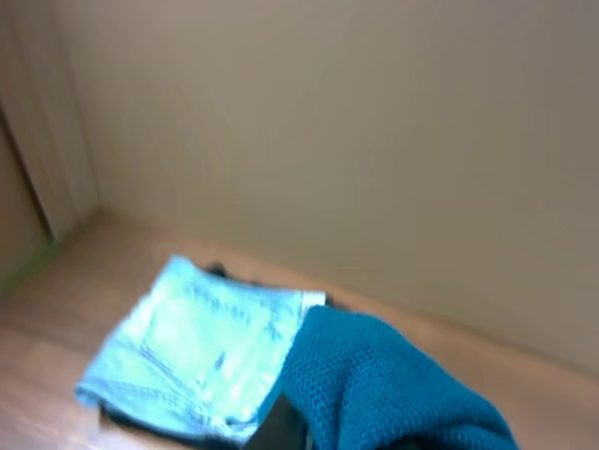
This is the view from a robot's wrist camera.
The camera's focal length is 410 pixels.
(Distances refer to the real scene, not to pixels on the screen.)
Query: I'm wondering how far pixel 235,224 is from pixel 453,103.
Result: 42.3 centimeters
Query: How far away does pixel 280,320 sit from the point where this was shot?
Result: 57.5 centimeters
Query: Depth estimate for pixel 134,23, please.
Result: 54.5 centimeters
Query: How far into the scene is pixel 235,224, counting from the camera?
Result: 72.9 centimeters
Query: Camera-to-pixel 191,54 range?
Result: 54.2 centimeters
Query: Depth to pixel 186,296, please.
Result: 60.5 centimeters
